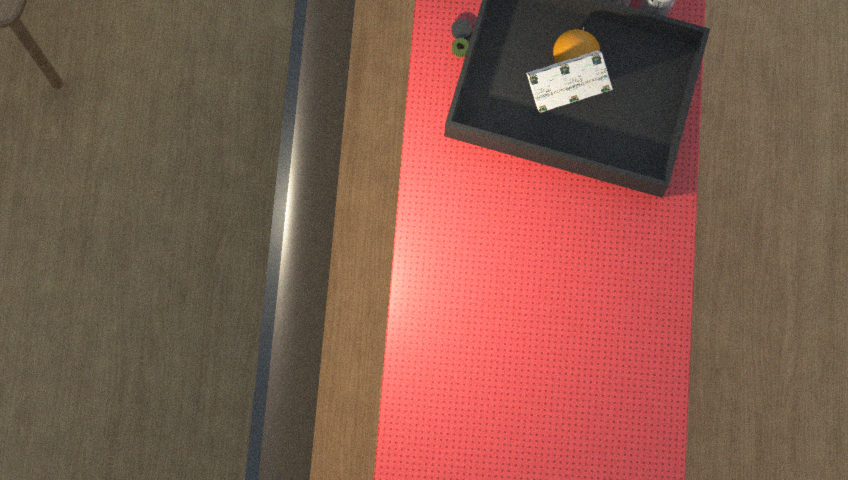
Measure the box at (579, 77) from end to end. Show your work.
Actual span ≈ 13.3 cm
Edge pixels: (532, 92), (606, 69)
Apparent span = √((606 - 532)² + (92 - 69)²) = 77 px
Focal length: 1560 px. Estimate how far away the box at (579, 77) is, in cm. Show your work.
Depth = focal length · actual span / apparent span = 1560 · 13.3 / 77 = 269.5 cm
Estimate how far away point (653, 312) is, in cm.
271.3
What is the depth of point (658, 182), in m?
2.687
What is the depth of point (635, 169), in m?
2.766
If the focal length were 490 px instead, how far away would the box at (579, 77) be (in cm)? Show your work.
Depth = focal length · actual span / apparent span = 490 · 13.3 / 77 = 84.6 cm
